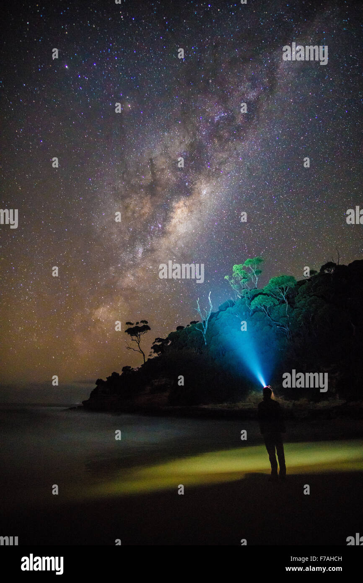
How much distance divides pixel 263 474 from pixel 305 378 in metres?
24.9

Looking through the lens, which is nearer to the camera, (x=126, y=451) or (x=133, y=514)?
(x=133, y=514)

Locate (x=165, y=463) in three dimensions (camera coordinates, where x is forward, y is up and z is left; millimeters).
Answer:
(11703, -5348, 502)

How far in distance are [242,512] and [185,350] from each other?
37392 mm

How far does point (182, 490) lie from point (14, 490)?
4.31 metres

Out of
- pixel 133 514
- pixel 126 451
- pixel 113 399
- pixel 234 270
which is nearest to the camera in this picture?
pixel 133 514

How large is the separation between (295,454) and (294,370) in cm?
1873

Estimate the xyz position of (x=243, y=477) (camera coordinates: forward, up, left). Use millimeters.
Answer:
(8141, -4019, -1337)

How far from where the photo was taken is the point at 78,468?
38.0 feet

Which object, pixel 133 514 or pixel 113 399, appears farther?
pixel 113 399

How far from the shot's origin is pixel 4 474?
37.9 feet

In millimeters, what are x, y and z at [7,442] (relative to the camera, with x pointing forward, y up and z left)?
(22281, -8916, 10281)

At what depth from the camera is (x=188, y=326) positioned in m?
47.3

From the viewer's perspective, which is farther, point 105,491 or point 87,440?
point 87,440

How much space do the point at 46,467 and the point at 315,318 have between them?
21.8 meters

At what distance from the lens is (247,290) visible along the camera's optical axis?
36.1 meters

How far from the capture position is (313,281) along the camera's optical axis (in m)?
30.6

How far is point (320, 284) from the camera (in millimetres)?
29844

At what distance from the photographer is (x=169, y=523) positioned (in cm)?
593

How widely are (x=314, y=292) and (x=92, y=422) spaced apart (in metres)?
23.5

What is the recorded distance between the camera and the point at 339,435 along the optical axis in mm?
14883

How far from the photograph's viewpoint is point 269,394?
7137 millimetres

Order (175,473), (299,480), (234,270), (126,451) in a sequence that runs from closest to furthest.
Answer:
(299,480)
(175,473)
(126,451)
(234,270)
